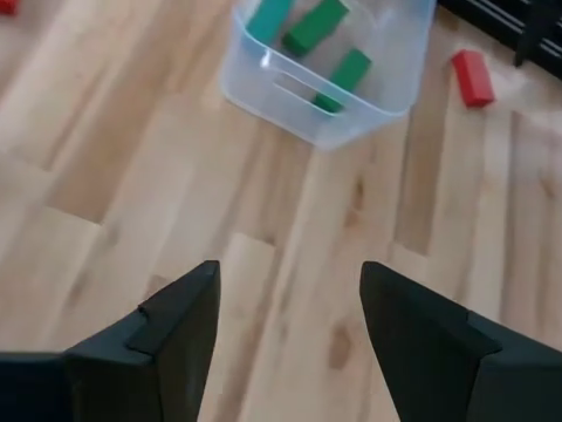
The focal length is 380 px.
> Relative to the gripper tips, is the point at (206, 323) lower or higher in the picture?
lower
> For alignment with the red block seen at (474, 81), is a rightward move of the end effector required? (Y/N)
Y
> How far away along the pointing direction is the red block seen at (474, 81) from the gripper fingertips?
33.0 cm
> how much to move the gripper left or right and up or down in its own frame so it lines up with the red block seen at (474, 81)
21.5 cm right / 5.2 cm up
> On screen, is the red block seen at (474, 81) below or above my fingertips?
above
